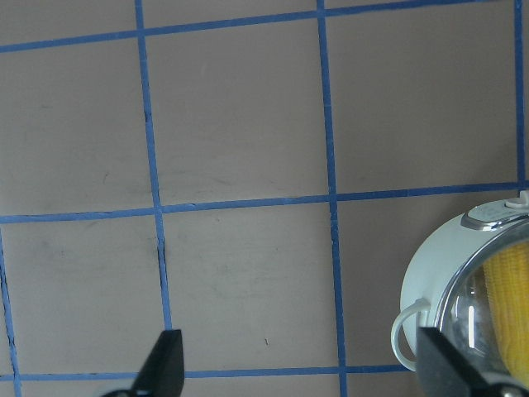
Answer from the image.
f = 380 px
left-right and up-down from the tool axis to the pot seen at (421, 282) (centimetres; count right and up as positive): [16.1, -6.3]
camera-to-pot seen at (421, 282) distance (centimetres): 42.7
